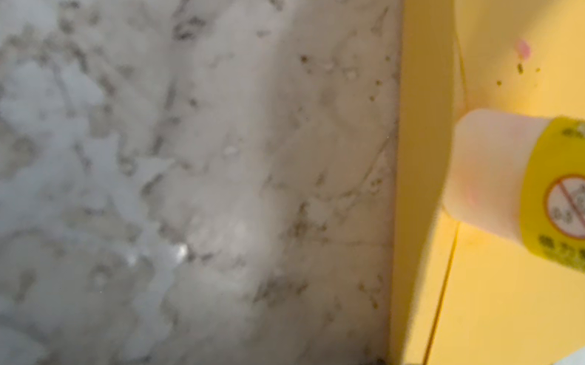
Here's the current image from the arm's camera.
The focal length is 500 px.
Q1. Say how much deeper pixel (x=329, y=174) sits than pixel (x=26, y=208).
A1. about 20 millimetres

Q2. Work out how far pixel (x=114, y=298) is from the camera's viewpoint.
A2. about 76 millimetres

Q3. Compared with pixel (x=241, y=117), is pixel (x=544, y=82) closer to the camera?
A3. nope

Q4. What distance separates pixel (x=202, y=358) from the camera?
A4. about 85 millimetres

Q5. Range to pixel (x=339, y=348)?
A5. about 99 millimetres

Q6. Using depth, how far is pixel (x=339, y=348) from pixel (x=114, y=298)?
A6. about 43 millimetres

